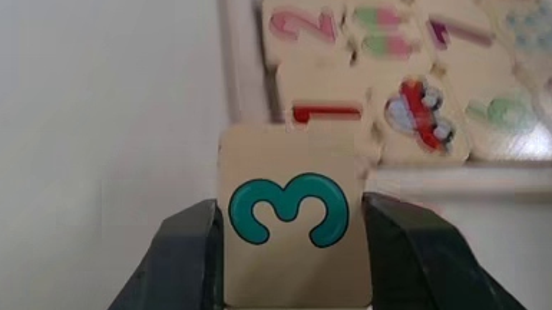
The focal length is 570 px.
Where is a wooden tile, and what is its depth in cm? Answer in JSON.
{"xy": [291, 185], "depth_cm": 9.9}
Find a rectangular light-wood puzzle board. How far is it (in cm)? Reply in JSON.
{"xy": [390, 19], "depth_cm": 19.2}
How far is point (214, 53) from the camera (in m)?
0.178
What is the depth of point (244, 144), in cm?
10.3
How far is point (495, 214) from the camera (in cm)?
15.4
